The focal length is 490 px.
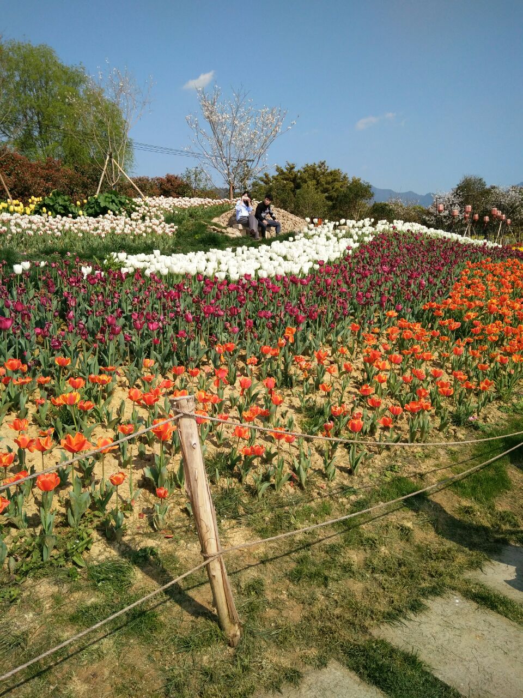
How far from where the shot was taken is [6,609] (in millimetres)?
2463

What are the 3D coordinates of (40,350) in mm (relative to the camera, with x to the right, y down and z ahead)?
(-2024, 12, 4488)

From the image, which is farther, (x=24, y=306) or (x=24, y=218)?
(x=24, y=218)

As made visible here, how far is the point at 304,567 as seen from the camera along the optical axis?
293 cm

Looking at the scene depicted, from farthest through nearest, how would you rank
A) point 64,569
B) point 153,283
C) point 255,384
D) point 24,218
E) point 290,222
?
1. point 290,222
2. point 24,218
3. point 153,283
4. point 255,384
5. point 64,569

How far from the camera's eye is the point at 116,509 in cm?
298

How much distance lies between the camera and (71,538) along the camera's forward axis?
290 centimetres

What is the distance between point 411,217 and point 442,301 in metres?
22.6

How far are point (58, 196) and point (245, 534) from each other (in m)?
14.8

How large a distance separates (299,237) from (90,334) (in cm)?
880

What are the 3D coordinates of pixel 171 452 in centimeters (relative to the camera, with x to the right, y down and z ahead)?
(-70, 81, 382)

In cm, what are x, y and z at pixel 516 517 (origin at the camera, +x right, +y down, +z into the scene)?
(188, 124, 361)

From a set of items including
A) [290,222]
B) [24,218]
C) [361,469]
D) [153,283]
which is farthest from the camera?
[290,222]

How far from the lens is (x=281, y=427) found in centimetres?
429

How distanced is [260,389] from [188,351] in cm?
82

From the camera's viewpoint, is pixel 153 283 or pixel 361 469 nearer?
pixel 361 469

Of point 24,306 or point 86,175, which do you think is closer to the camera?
point 24,306

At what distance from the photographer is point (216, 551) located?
2271 millimetres

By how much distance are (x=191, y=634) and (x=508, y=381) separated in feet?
15.3

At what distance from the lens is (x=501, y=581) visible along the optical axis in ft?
9.74

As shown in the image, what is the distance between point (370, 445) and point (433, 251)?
9.29 meters

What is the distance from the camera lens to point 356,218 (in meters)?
27.1

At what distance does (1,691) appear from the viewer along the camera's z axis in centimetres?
210
